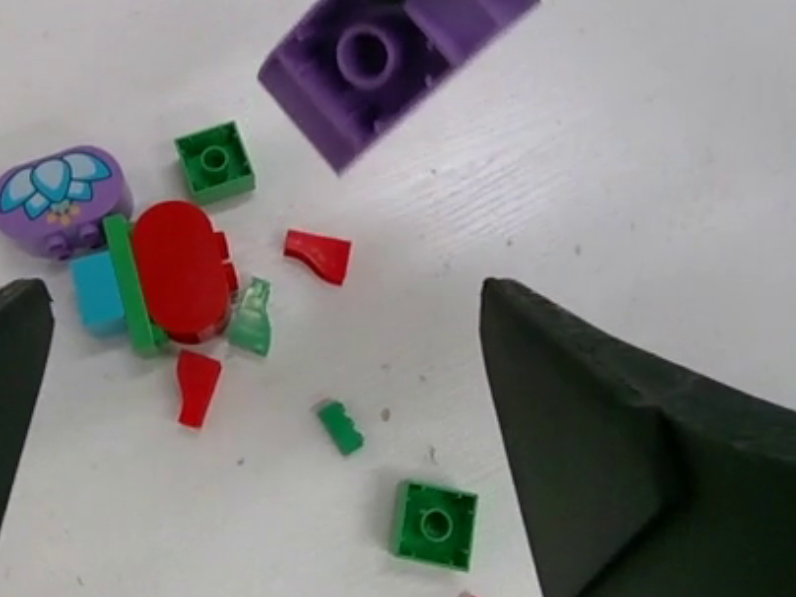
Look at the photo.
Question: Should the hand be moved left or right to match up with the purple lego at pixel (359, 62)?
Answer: right

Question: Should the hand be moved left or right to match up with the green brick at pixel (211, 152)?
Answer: left

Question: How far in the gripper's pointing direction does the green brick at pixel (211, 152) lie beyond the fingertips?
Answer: about 18.2 centimeters

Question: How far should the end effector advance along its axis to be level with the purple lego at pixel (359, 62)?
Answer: about 5.3 centimeters

